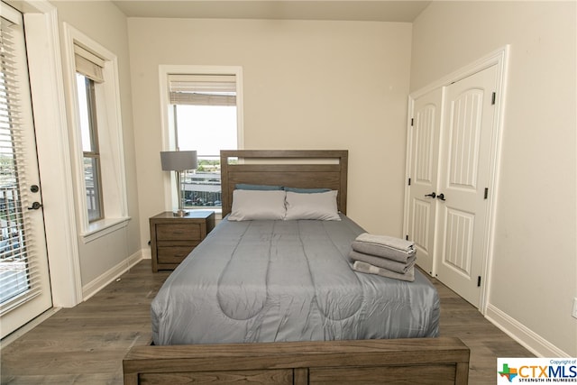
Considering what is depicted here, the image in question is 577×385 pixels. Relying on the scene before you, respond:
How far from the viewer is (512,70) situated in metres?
1.95

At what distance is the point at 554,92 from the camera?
1.66 meters

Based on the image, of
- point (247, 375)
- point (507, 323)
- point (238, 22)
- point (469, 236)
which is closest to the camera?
point (247, 375)

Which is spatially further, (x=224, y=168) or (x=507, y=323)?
(x=224, y=168)

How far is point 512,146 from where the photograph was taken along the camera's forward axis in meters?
1.95

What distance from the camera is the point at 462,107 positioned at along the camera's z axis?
2451 millimetres

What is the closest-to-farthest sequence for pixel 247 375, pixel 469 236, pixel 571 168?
pixel 247 375 → pixel 571 168 → pixel 469 236

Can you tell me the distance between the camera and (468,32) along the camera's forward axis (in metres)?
2.37

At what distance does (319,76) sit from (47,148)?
282cm

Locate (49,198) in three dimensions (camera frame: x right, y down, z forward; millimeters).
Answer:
(-1933, 51, 2172)

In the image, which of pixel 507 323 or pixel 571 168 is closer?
pixel 571 168

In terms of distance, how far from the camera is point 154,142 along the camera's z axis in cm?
336

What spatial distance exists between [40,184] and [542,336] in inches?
148

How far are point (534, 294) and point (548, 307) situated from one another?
0.11 meters

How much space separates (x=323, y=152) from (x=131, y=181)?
2.37 metres

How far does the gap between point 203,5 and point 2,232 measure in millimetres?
2758

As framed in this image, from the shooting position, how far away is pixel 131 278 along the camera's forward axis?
2.86 m

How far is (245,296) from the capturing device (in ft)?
4.37

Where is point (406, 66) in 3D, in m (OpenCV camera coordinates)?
(1.47, -1.58, 3.37)

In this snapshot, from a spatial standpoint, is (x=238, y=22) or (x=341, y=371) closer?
(x=341, y=371)

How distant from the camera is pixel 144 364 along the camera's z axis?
1.15 m

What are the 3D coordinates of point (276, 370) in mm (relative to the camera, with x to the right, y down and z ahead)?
(-54, 789, 1195)

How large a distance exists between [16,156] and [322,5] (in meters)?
3.13
